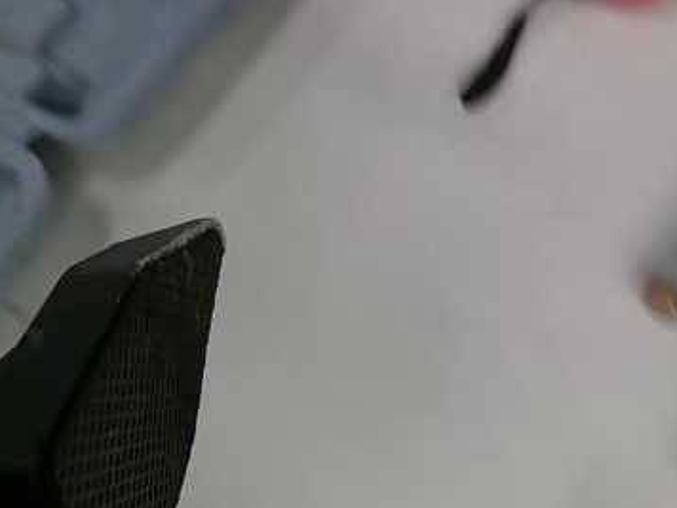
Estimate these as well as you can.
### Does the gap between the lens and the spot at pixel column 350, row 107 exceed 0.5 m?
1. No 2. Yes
1.

